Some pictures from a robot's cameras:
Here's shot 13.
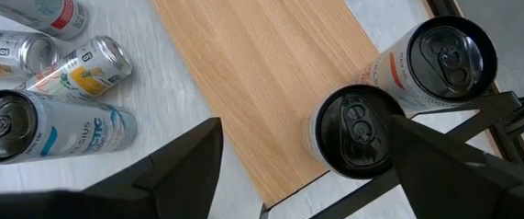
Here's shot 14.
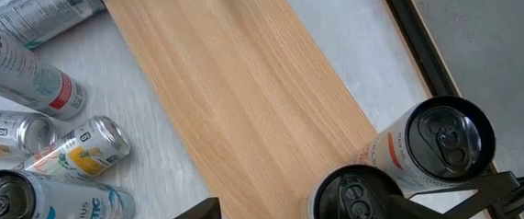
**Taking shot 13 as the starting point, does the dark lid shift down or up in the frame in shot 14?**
Down

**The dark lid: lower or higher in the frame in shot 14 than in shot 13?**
Lower

